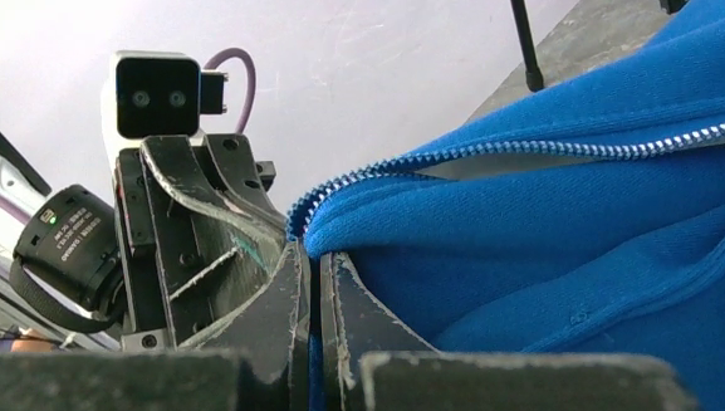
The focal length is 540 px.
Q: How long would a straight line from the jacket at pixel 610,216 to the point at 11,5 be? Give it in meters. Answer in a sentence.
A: distance from the jacket at pixel 610,216 to the point at 11,5 is roughly 0.736 meters
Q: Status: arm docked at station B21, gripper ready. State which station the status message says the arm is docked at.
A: The arm is docked at station B21.
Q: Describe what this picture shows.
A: A gripper's dark, worn jaws are pinching the edge of a blue fabric item with a zipper, with another robot arm carrying a camera beside it.
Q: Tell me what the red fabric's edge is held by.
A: The fabric is blue; gripper jaws hold it.
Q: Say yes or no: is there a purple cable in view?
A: Yes, a purple cable curves behind the camera-like device.
